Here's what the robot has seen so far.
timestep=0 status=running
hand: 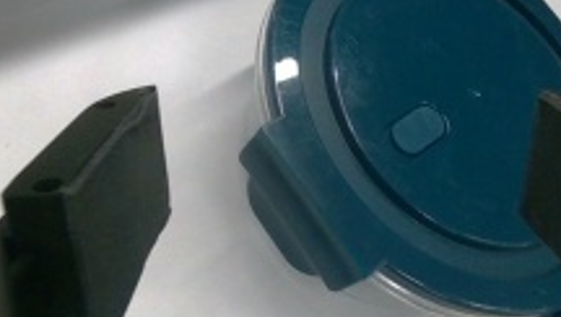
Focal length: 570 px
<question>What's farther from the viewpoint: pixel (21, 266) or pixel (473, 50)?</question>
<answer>pixel (473, 50)</answer>
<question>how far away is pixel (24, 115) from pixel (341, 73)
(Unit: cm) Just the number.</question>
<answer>11.6</answer>
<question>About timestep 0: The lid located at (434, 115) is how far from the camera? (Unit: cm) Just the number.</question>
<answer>18.0</answer>
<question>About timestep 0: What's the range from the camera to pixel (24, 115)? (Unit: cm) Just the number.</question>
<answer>20.6</answer>
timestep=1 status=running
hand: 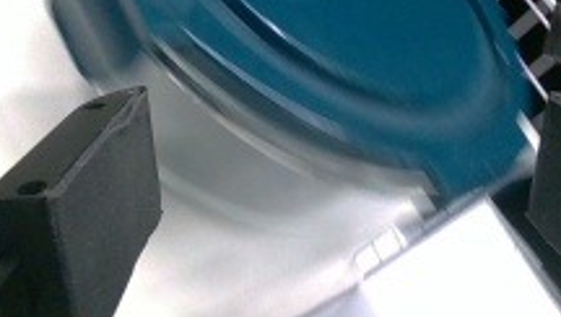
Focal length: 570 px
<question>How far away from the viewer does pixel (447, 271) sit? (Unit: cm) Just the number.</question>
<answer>52.6</answer>
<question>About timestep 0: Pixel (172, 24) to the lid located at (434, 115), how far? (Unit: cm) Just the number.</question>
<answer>12.4</answer>
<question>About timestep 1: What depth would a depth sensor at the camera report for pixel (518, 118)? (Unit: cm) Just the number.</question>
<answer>17.1</answer>
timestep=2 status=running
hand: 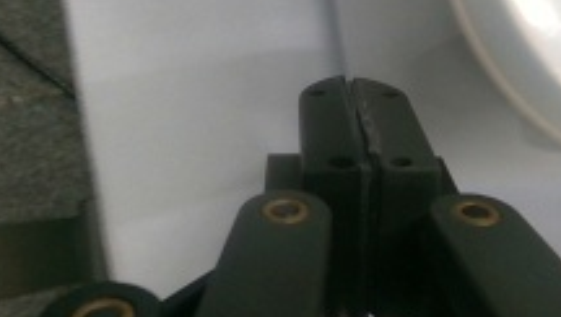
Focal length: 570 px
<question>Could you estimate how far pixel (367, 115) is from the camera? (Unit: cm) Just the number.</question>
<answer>9.8</answer>
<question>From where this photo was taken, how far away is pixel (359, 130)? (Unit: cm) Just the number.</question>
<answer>9.5</answer>
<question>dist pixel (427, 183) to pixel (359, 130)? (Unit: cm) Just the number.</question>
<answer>1.8</answer>
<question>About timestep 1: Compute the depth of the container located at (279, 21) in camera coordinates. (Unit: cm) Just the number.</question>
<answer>13.0</answer>
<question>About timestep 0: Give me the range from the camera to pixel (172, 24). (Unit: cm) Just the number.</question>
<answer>24.5</answer>
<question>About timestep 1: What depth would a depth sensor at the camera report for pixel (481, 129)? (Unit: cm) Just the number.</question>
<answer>15.6</answer>
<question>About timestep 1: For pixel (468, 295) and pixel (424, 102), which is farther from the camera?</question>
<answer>pixel (468, 295)</answer>
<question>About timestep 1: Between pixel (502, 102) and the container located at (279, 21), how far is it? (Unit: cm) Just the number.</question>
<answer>8.2</answer>
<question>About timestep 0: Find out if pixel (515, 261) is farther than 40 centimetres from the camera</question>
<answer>No</answer>
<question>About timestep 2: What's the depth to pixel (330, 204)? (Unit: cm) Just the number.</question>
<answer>8.3</answer>
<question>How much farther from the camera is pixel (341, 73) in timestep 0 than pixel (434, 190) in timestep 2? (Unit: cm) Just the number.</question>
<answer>9.3</answer>
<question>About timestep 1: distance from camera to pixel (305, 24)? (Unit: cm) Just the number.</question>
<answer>13.6</answer>
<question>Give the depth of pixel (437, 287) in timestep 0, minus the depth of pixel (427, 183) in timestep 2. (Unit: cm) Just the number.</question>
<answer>7.6</answer>
